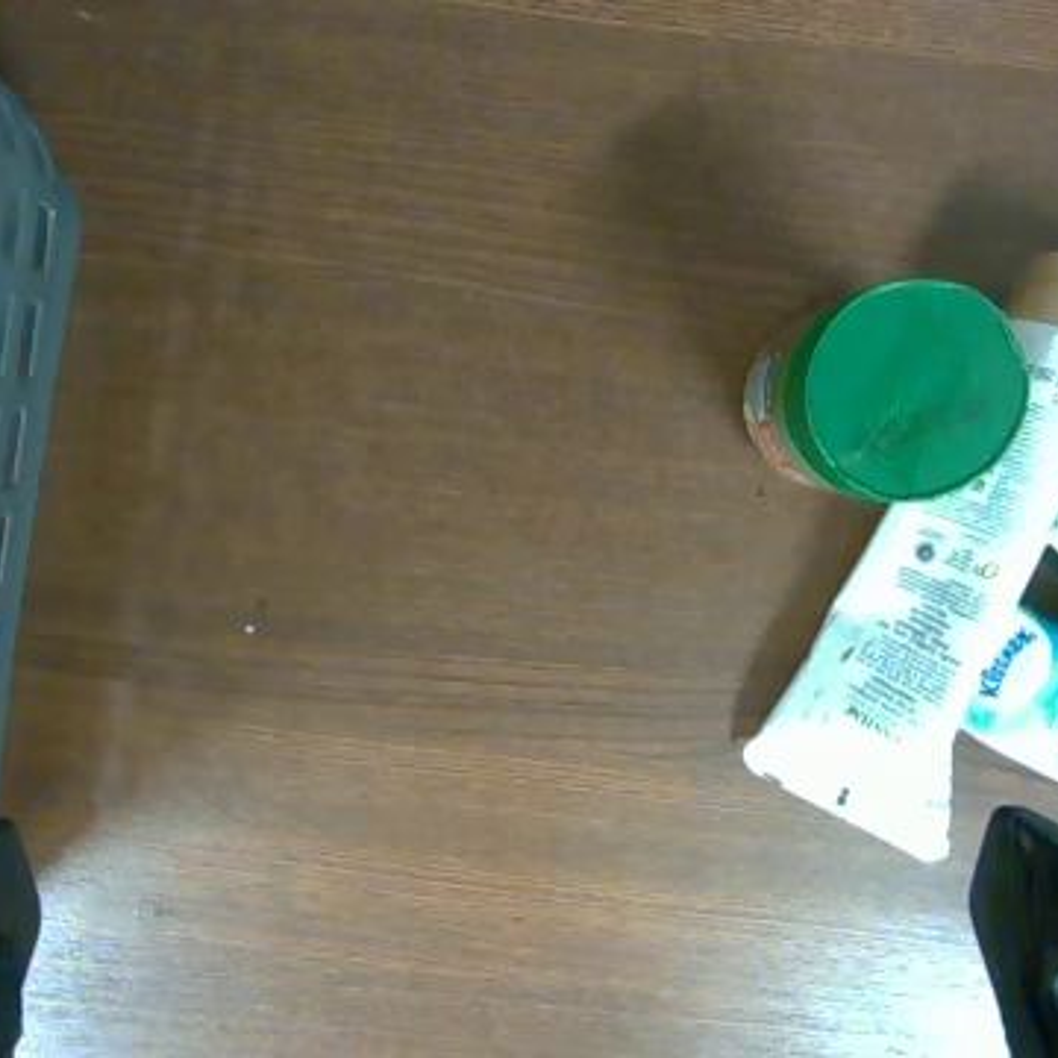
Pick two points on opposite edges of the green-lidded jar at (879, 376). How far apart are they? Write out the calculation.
Real size ≈ 6.1 cm
Edge pixels: (841, 310), (944, 491)
Size in pixels = √((944 − 841)² + (491 − 310)²) = 208 px
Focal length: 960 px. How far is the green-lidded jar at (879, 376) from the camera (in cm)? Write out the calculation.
Depth = focal length × real size ÷ size in pixels = 960 × 6.1 ÷ 208 = 28.2 cm
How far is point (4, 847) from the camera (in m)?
0.090
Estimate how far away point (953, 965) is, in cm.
38.3
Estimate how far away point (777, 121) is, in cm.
35.1
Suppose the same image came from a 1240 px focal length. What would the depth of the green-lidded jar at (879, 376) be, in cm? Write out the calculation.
Depth = focal length × real size ÷ size in pixels = 1240 × 6.1 ÷ 208 = 36.4 cm
